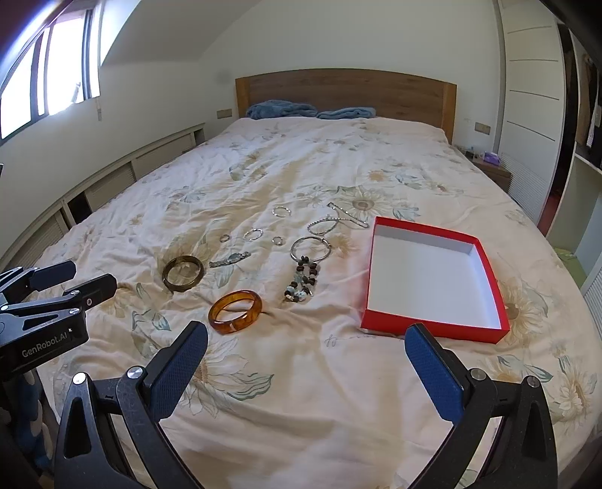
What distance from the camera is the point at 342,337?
263 millimetres

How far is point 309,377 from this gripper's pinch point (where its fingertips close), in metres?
0.130

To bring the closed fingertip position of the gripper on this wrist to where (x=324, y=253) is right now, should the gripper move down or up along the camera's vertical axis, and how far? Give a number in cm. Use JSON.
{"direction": "up", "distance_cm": 4.3}

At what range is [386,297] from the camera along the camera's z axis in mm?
307

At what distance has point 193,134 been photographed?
6.091ft

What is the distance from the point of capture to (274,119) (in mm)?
1385

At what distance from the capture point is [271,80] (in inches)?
59.90

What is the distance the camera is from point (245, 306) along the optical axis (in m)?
0.301

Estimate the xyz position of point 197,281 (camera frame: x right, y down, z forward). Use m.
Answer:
(-0.179, 0.041, 0.350)

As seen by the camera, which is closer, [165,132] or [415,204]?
[415,204]

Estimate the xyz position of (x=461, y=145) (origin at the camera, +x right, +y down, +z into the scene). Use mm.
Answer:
(1362, -979, 1529)

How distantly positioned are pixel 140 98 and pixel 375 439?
2.085m

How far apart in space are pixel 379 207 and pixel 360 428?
16.99 inches

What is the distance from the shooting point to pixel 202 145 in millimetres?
1274

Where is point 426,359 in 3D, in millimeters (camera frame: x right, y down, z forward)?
(49, 42, 80)

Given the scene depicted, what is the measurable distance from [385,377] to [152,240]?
0.488m

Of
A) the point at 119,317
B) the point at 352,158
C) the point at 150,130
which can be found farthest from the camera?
the point at 150,130

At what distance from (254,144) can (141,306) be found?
1012 millimetres

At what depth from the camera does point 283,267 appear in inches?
14.40

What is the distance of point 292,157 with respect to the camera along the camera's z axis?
804 mm

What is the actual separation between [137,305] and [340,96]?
1891 mm

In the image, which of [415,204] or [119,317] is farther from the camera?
[415,204]

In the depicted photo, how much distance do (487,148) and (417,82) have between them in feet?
2.906

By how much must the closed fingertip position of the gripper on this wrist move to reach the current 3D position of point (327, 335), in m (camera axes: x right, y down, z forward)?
(0.024, 0.058, 0.140)

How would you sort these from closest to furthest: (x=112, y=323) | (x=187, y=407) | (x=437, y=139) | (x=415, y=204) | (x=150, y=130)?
(x=187, y=407), (x=112, y=323), (x=415, y=204), (x=437, y=139), (x=150, y=130)

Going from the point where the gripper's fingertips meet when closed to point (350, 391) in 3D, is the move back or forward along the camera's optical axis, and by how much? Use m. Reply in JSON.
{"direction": "forward", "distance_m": 0.076}

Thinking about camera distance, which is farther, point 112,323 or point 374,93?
point 374,93
